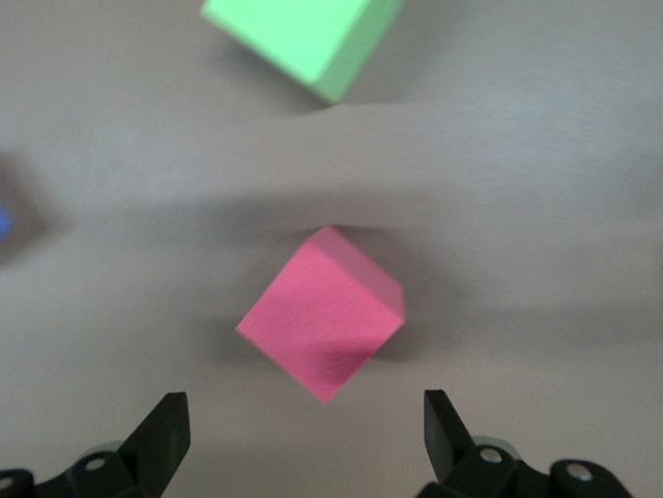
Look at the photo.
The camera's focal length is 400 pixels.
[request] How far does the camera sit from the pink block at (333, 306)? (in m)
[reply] Looks like 0.191 m.
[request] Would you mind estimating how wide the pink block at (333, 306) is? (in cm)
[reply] Close to 5.9 cm.
